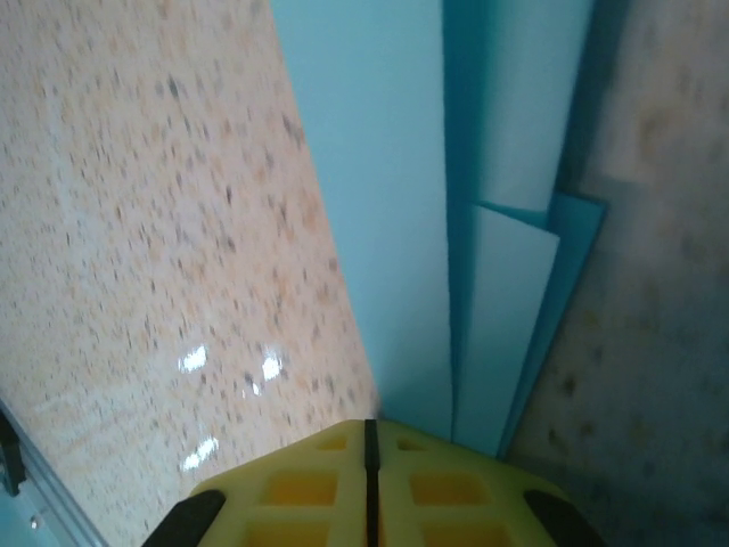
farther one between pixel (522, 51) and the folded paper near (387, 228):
the folded paper near (387, 228)
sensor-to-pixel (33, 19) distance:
0.14 metres
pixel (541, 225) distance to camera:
0.06 metres
